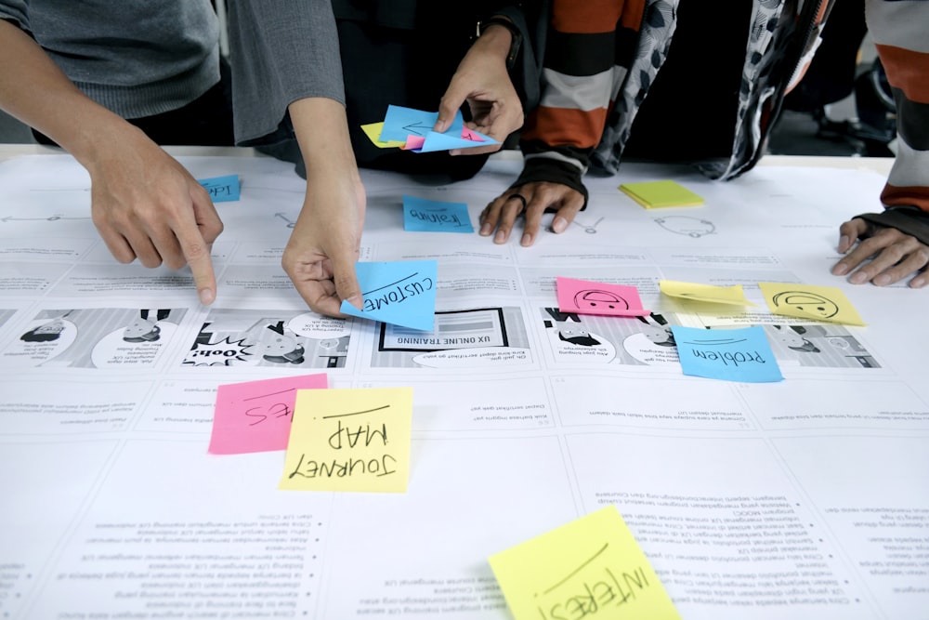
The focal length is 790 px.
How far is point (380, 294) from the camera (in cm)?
58.8
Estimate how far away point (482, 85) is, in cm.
69.1
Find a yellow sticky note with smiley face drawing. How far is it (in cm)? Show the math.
Pixel: (810, 302)
Endpoints: (761, 291), (866, 323)
Size in the image = √((866 − 761)² + (323 − 291)²) = 110 px
Physical size ≈ 8.8 cm
Distance = focal length × physical size ÷ size in the image = 790 × 8.8 ÷ 110 = 63.2 cm
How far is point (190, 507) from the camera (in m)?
0.435
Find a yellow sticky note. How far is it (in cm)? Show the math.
Pixel: (349, 441)
Endpoints: (284, 457), (411, 425)
Size in the image = √((411 − 284)² + (457 − 425)²) = 131 px
Physical size ≈ 7.8 cm
Distance = focal length × physical size ÷ size in the image = 790 × 7.8 ÷ 131 = 47.0 cm
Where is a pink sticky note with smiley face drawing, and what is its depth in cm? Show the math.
Pixel: (598, 298)
Endpoints: (557, 292), (650, 310)
Size in the image = √((650 − 557)² + (310 − 292)²) = 95 px
Physical size ≈ 7.5 cm
Distance = focal length × physical size ÷ size in the image = 790 × 7.5 ÷ 95 = 62.4 cm
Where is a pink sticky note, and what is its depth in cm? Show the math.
Pixel: (257, 414)
Endpoints: (208, 450), (323, 373)
Size in the image = √((323 − 208)² + (450 − 373)²) = 138 px
Physical size ≈ 8.7 cm
Distance = focal length × physical size ÷ size in the image = 790 × 8.7 ÷ 138 = 49.8 cm
